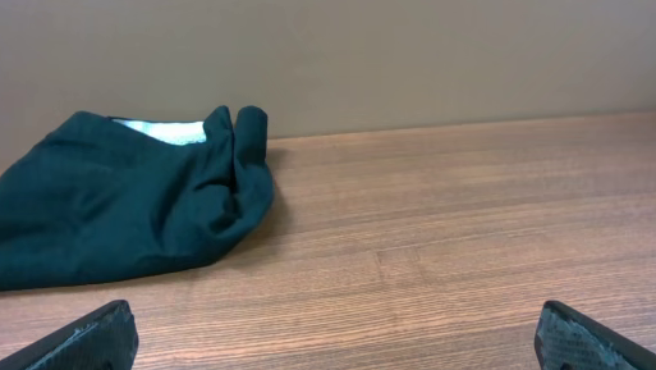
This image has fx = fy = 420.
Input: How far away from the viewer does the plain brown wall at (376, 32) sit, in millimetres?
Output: 556
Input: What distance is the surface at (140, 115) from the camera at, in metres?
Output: 0.585
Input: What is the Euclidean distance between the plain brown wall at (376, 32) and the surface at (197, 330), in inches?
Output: 16.9
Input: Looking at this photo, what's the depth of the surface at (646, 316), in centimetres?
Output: 30.9
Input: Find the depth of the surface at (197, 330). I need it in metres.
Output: 0.318
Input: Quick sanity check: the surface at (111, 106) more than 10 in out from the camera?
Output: yes
